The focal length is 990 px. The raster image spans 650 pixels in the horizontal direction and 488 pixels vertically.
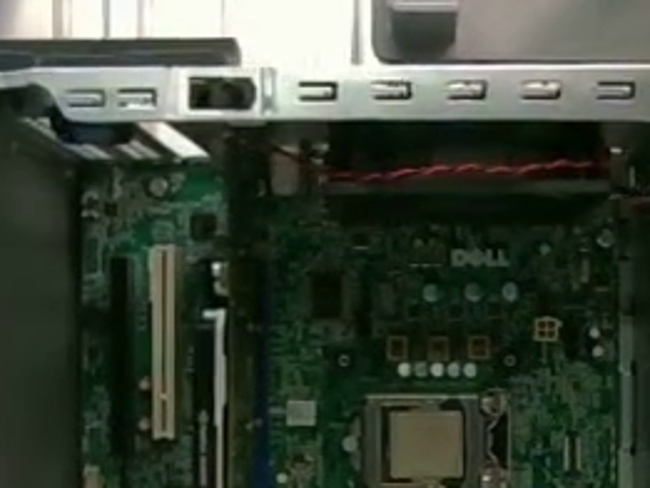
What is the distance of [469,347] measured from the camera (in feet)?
1.42

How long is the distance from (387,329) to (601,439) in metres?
0.11

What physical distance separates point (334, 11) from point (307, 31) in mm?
16

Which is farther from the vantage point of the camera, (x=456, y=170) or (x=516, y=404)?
(x=516, y=404)

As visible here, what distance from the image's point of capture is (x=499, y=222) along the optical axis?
426 mm

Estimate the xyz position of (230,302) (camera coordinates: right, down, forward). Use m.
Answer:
(-0.036, 0.023, 0.383)

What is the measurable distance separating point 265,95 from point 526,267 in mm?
188

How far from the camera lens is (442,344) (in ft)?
1.43

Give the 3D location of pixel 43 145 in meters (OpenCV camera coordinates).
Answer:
(-0.110, -0.038, 0.408)

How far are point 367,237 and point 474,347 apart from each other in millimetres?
69

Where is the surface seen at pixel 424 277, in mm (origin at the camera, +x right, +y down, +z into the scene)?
(45, 16, 445)

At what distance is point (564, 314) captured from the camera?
43.8 centimetres

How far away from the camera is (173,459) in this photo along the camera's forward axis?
1.464 ft

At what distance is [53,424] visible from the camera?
417 millimetres

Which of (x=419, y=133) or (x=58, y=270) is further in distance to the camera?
(x=58, y=270)

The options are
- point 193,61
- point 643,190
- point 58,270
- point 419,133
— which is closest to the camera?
point 419,133

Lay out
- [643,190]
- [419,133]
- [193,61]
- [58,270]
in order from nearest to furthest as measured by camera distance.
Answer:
[419,133], [193,61], [643,190], [58,270]

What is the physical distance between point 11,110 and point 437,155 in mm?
135

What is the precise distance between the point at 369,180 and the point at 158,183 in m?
0.18

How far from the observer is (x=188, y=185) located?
459 mm

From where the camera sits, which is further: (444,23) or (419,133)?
(444,23)

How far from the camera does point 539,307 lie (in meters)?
0.44

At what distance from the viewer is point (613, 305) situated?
437 mm
